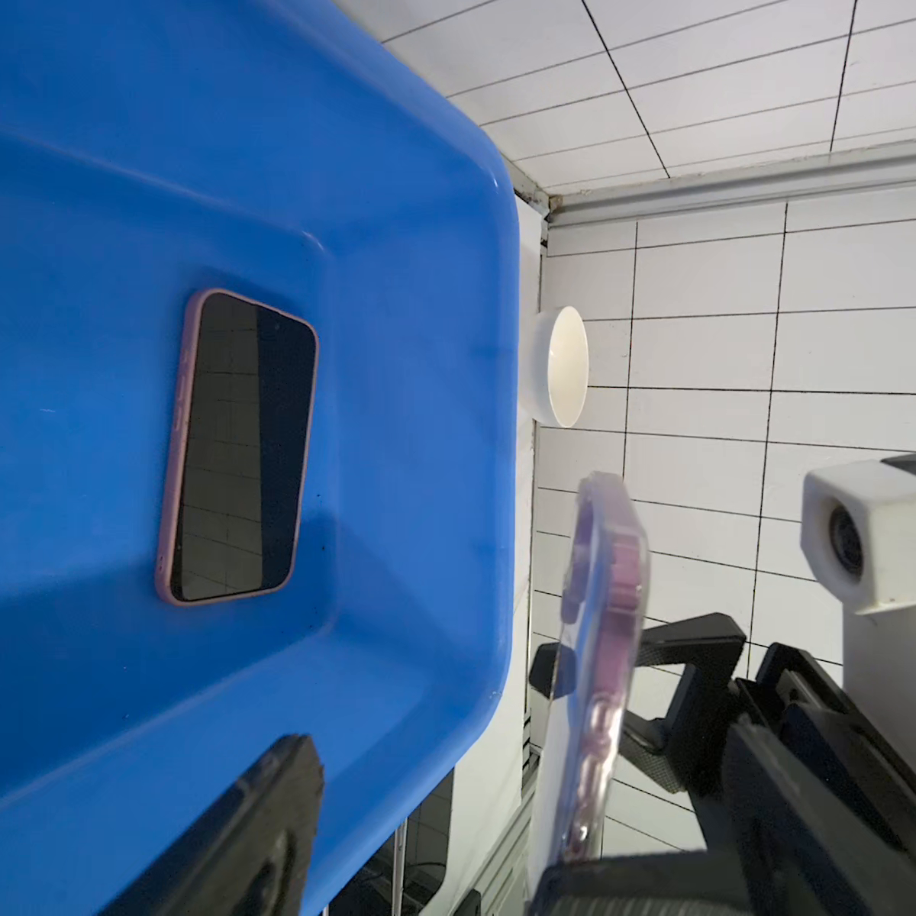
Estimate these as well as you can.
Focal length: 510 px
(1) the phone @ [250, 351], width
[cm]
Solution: 7.5
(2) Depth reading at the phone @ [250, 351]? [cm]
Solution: 28.0
